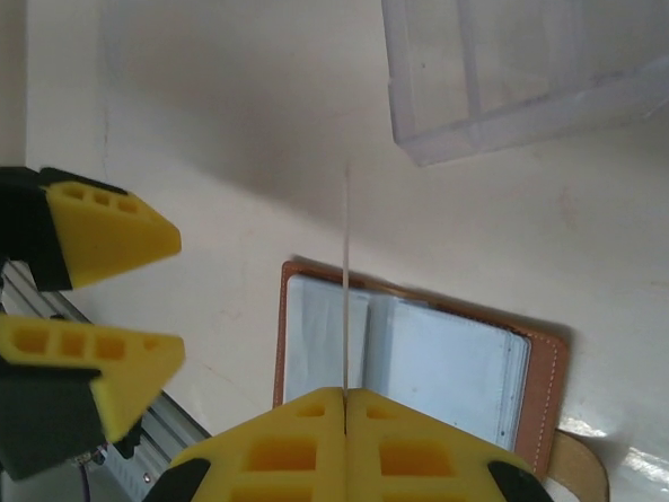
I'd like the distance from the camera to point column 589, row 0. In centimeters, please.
Around 15.9 centimeters.
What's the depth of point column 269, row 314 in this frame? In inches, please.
Around 11.3 inches.
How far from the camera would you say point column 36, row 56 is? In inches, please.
Around 19.3 inches.
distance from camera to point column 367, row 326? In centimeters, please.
Around 23.0 centimeters.
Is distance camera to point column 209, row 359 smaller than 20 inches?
Yes.
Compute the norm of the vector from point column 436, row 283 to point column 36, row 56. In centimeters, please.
Around 52.3 centimeters.
